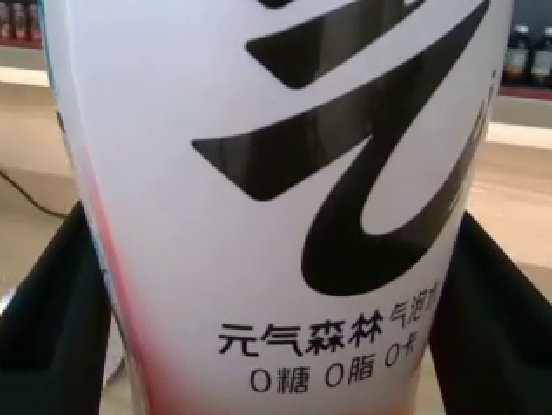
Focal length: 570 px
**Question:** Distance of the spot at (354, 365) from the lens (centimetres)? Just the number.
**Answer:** 8.9

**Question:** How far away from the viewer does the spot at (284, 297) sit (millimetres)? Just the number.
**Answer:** 80

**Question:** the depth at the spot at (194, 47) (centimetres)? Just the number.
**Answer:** 6.5

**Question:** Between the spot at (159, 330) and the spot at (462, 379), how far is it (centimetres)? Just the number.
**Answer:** 5.2

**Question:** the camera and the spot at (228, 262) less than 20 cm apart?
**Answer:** yep

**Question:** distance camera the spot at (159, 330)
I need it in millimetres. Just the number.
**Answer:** 85

